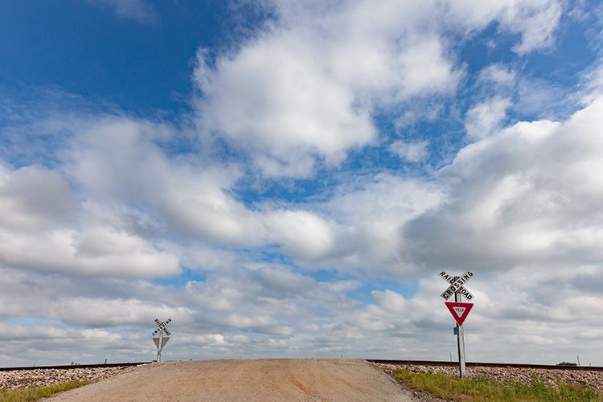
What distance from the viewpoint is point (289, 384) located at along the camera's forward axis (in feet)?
51.5

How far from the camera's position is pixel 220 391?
48.3 ft

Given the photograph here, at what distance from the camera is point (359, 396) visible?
14.2m

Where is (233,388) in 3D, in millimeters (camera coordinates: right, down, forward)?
(-2256, 6234, 15055)

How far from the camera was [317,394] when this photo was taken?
1434 centimetres

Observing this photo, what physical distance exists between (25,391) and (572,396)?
19.1 m

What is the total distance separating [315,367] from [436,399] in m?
7.07

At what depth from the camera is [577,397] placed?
1620 centimetres

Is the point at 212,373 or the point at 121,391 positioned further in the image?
the point at 212,373

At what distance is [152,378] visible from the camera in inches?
715

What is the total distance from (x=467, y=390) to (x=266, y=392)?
6.67m

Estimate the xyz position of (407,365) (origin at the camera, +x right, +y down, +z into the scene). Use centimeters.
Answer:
(510, 794, 2189)

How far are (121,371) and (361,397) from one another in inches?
494

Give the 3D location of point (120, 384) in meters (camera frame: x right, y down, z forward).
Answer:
(-6.79, 6.88, 16.97)

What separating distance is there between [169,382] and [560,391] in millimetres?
14798

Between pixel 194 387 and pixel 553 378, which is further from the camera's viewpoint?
pixel 553 378

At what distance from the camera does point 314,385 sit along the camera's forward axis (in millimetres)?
15750

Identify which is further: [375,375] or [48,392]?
[375,375]

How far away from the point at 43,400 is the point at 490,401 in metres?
13.9

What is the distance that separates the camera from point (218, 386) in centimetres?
1558

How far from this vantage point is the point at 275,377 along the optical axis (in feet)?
56.2
